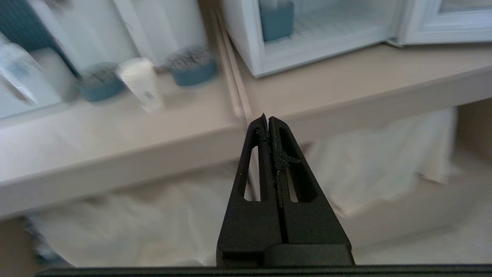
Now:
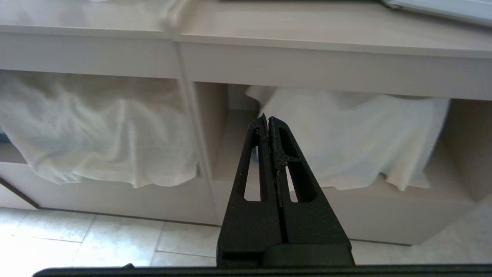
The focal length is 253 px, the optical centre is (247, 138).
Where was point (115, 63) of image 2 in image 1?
[190, 162]
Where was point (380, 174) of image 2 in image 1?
[418, 174]
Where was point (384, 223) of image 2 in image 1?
[430, 215]
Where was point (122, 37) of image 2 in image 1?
[201, 139]
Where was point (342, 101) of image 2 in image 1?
[373, 127]
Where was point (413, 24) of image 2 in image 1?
[426, 57]
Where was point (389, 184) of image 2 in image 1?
[427, 180]
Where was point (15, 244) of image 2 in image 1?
out of view
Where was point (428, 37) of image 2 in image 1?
[446, 66]
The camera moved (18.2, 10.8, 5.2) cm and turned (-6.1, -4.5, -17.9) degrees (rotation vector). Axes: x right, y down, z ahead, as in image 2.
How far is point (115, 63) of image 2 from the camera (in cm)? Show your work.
In image 1: (190, 162)
Lens distortion: small
Corrected for the turn = (190, 162) rotated by (6.1, 4.5, 17.9) degrees = (210, 120)
Disparity in x = 210 - 115 = 95 px
Pixels from centre = 210 - 247 = -37 px
Depth = (focal length · move right - pixels from centre · move ahead) / disparity = (253 · 18.2 - (-37) · 5.2) / 95 = (4604.6 - (-192.4)) / 95 = 4797 / 95 = 50.5 cm
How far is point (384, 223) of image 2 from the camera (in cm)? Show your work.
In image 1: (430, 215)
Lens distortion: small
Corrected for the turn = (430, 215) rotated by (6.1, 4.5, 17.9) degrees = (424, 246)
Disparity in x = 424 - 384 = 40 px
Pixels from centre = 424 - 247 = 177 px
Depth = (focal length · move right - pixels from centre · move ahead) / disparity = (253 · 18.2 - 177 · 5.2) / 40 = (4604.6 - 920.4) / 40 = 3684.2 / 40 = 92.1 cm
